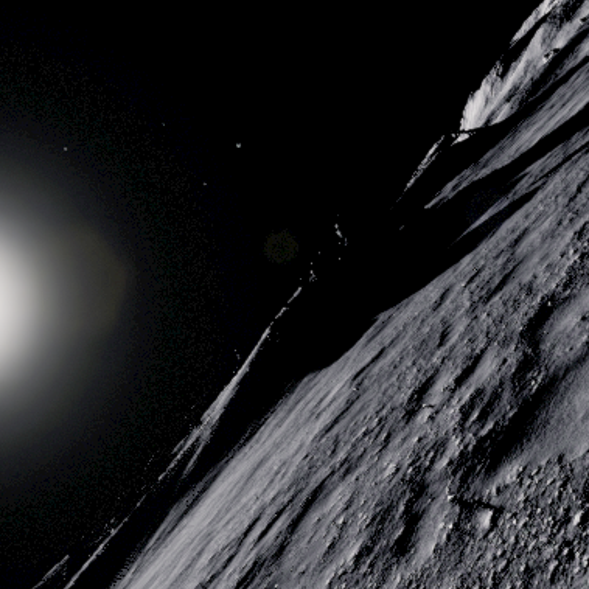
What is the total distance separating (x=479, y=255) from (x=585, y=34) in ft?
262

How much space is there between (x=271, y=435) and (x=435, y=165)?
4898cm

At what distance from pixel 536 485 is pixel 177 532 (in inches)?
586

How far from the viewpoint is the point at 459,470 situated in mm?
4655

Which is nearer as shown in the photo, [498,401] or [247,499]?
[498,401]

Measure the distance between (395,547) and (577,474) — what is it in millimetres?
1949

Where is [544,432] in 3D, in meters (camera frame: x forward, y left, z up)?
(3.92, -2.04, -1.10)

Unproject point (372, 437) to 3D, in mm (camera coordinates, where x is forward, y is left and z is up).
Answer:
(7431, -1194, -2018)

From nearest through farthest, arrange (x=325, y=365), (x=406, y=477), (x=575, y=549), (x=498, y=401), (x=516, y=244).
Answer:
1. (x=575, y=549)
2. (x=498, y=401)
3. (x=406, y=477)
4. (x=516, y=244)
5. (x=325, y=365)

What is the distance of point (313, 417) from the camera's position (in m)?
12.0

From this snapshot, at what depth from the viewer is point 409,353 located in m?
9.33

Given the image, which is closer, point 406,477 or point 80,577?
point 406,477

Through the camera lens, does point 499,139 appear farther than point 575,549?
Yes

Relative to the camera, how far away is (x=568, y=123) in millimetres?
16569

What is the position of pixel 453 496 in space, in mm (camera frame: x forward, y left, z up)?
(4340, -1391, -1697)

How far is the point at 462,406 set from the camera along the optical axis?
221 inches

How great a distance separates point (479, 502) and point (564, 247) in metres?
4.29

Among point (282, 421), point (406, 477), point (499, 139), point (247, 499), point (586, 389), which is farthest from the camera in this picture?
point (499, 139)

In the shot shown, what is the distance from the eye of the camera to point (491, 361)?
230 inches

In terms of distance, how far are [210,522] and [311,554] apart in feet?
23.9

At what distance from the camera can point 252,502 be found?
10573mm

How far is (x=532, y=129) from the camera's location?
25736mm

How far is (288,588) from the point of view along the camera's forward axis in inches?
234
